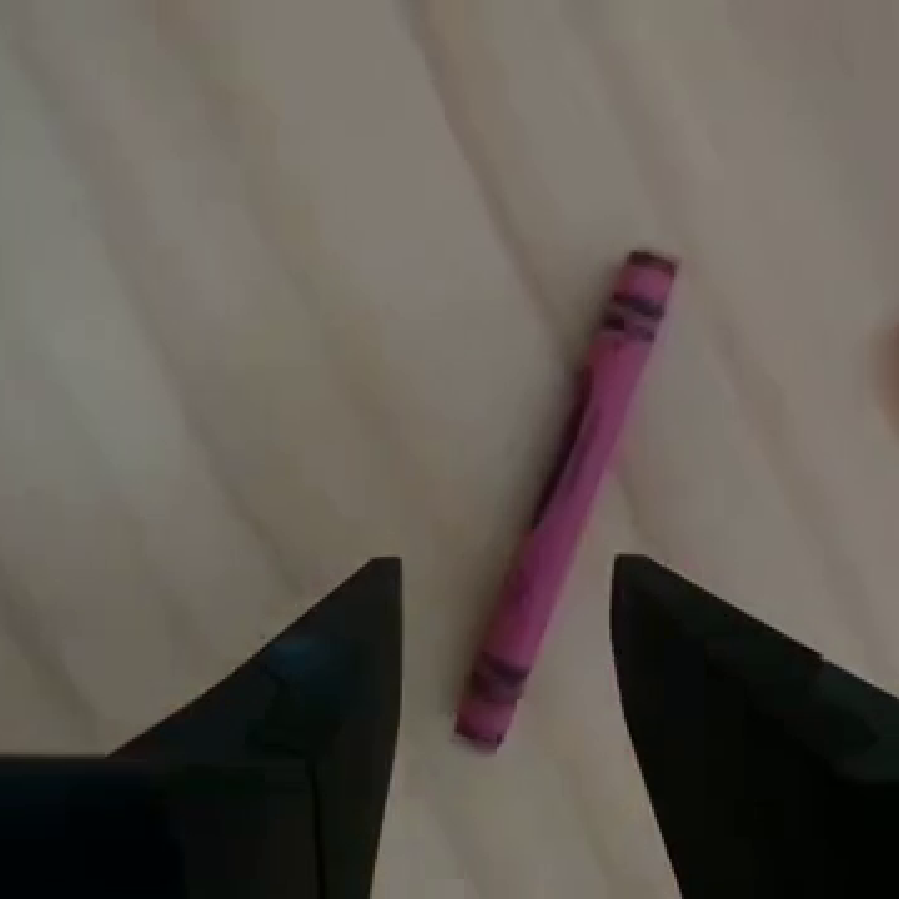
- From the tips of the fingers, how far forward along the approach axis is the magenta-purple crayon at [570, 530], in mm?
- About 21 millimeters
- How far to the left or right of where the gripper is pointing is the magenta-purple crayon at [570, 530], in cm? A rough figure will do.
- Right: 1 centimeter
